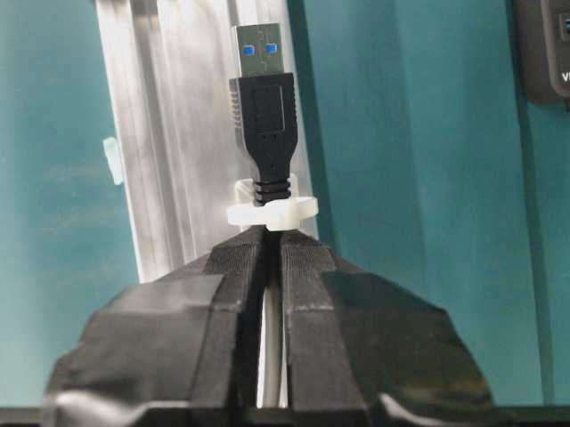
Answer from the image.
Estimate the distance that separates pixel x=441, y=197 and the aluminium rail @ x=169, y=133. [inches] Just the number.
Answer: 4.1
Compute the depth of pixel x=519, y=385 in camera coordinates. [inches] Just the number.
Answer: 8.9
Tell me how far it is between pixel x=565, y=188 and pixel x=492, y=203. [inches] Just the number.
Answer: 1.2
